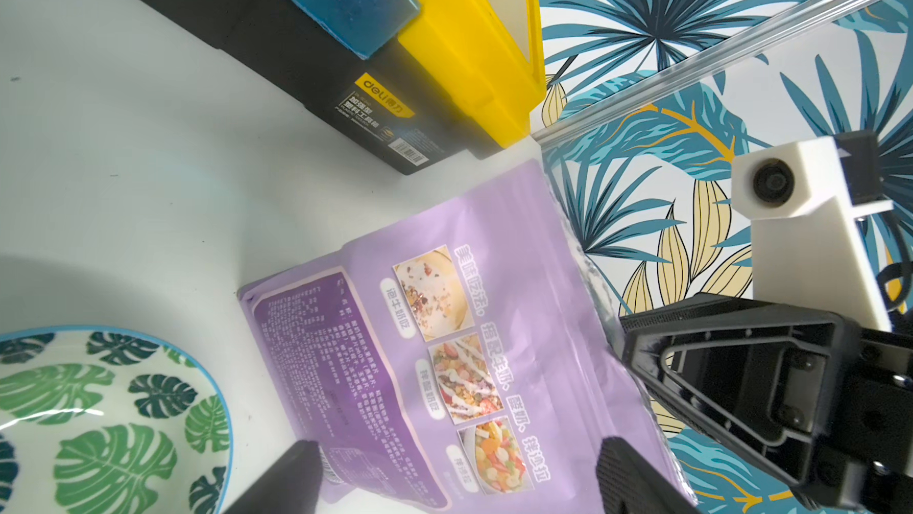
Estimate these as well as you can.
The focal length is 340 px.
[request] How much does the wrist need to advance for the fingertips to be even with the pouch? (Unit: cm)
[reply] 7
